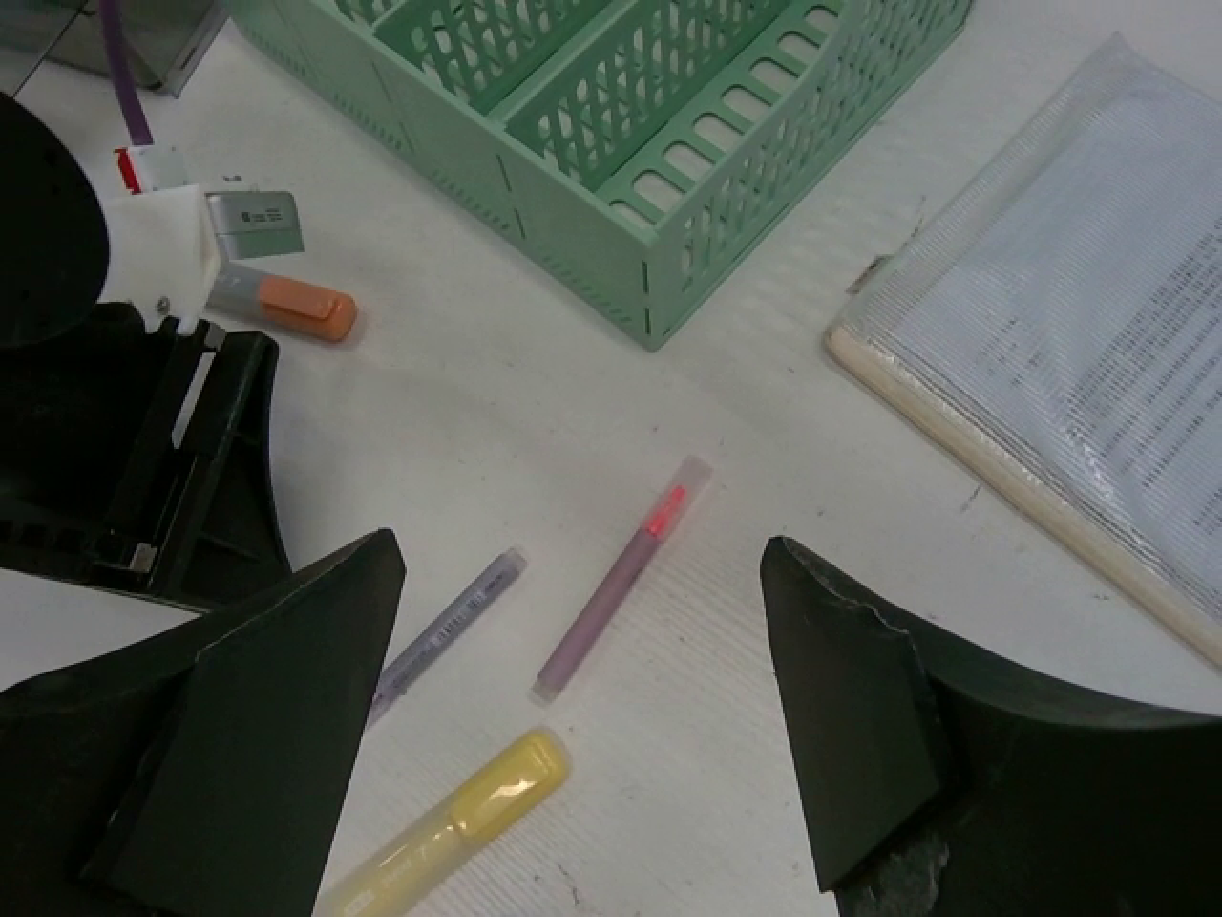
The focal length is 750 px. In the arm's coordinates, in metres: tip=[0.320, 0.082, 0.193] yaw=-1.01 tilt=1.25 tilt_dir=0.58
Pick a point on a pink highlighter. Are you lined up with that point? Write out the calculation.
Pink highlighter: at (694, 476)
Going straight down, the gripper lands at: (622, 655)
Error right in the image: about 0.031 m
Error up in the image: about 0.078 m
Image right, in the arm's axes = (cos(yaw), sin(yaw)) = (cos(-1.01), sin(-1.01)) = (0.532, -0.847)
Image up, in the arm's axes = (-sin(yaw), cos(yaw)) = (0.847, 0.532)
Move = error right * image right + error up * image up = 0.031 * (0.532, -0.847) + 0.078 * (0.847, 0.532) = (0.083, 0.015) m
Goal = tip + move = (0.320, 0.082) + (0.083, 0.015) = (0.403, 0.097) m
Length of the move = sqrt(0.083^2 + 0.015^2) = 0.084 m
Lined up (within 0.02 m)? 0.084 >= 0.02, so no
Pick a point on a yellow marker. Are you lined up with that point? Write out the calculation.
Yellow marker: at (520, 778)
Going straight down, the gripper lands at: (622, 655)
Error right in the image: about -0.040 m
Error up in the image: about -0.048 m
Image right, in the arm's axes = (cos(yaw), sin(yaw)) = (cos(-1.01), sin(-1.01)) = (0.532, -0.847)
Image up, in the arm's axes = (-sin(yaw), cos(yaw)) = (0.847, 0.532)
Move = error right * image right + error up * image up = -0.040 * (0.532, -0.847) + (-0.048) * (0.847, 0.532) = (-0.062, 0.008) m
Goal = tip + move = (0.320, 0.082) + (-0.062, 0.008) = (0.258, 0.090) m
Length of the move = sqrt((-0.062)^2 + 0.008^2) = 0.063 m
Lined up (within 0.02 m)? 0.063 >= 0.02, so no
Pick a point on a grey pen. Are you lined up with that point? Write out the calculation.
Grey pen: at (506, 568)
Going straight down, the gripper lands at: (622, 655)
Error right in the image: about -0.051 m
Error up in the image: about 0.037 m
Image right, in the arm's axes = (cos(yaw), sin(yaw)) = (cos(-1.01), sin(-1.01)) = (0.532, -0.847)
Image up, in the arm's axes = (-sin(yaw), cos(yaw)) = (0.847, 0.532)
Move = error right * image right + error up * image up = -0.051 * (0.532, -0.847) + 0.037 * (0.847, 0.532) = (0.004, 0.063) m
Goal = tip + move = (0.320, 0.082) + (0.004, 0.063) = (0.324, 0.145) m
Length of the move = sqrt(0.004^2 + 0.063^2) = 0.063 m
Lined up (within 0.02 m)? 0.063 >= 0.02, so no
